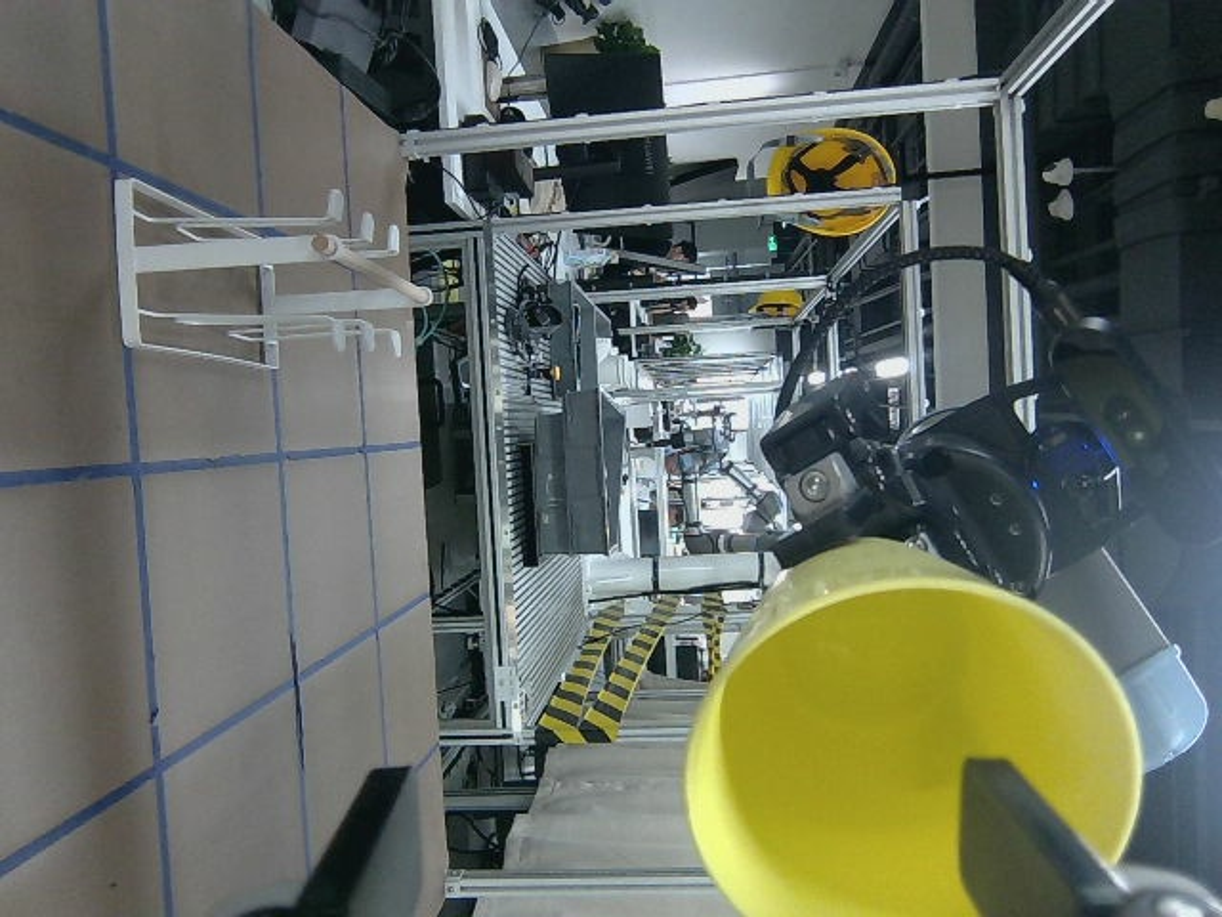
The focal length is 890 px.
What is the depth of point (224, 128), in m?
0.860
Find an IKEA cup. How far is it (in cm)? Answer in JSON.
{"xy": [917, 747], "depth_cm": 21.2}
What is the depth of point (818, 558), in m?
0.239
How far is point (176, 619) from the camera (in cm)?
74.1
